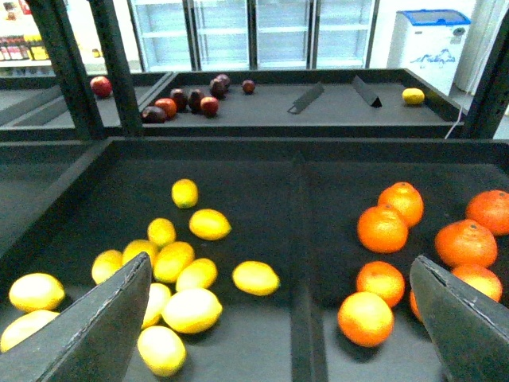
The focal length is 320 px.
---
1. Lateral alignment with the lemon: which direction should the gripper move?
left
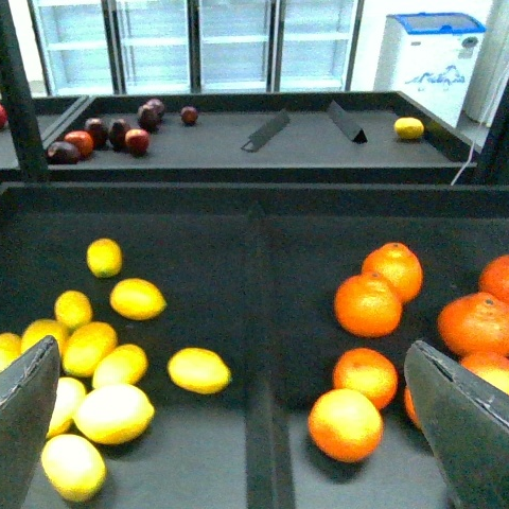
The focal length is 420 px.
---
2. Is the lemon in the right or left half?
left
